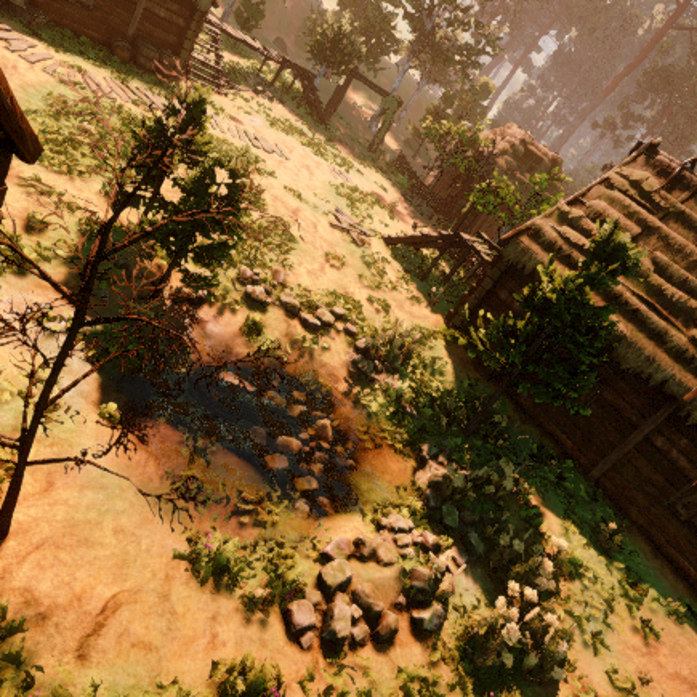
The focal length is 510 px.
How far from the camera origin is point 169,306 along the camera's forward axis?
11241mm

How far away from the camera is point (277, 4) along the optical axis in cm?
4675

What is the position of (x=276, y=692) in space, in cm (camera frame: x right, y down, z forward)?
(-81, 402, 632)

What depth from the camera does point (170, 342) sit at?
10958mm

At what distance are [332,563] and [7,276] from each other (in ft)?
25.1

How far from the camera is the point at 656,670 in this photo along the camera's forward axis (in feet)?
30.8

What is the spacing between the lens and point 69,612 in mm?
6284

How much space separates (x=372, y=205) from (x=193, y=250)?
13.0m

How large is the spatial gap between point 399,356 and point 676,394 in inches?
272

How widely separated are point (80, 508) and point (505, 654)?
21.5 ft

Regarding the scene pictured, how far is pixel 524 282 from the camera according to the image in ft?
47.0

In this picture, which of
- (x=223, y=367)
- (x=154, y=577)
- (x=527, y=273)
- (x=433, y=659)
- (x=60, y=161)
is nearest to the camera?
(x=154, y=577)

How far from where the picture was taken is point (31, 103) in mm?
13605

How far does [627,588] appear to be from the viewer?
35.1 feet

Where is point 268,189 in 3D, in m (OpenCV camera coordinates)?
(-2.60, -5.36, 17.24)

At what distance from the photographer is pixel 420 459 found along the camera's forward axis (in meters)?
12.2

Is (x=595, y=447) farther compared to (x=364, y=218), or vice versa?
(x=364, y=218)

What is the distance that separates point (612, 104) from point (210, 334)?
79.9m

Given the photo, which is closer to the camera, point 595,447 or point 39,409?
point 39,409

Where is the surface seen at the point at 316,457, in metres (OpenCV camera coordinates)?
(-0.61, 2.24, 10.91)

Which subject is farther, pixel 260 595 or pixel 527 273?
pixel 527 273

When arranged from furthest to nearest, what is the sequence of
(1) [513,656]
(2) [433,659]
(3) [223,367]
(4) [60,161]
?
(4) [60,161]
(3) [223,367]
(1) [513,656]
(2) [433,659]

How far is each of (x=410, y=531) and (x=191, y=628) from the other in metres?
4.50
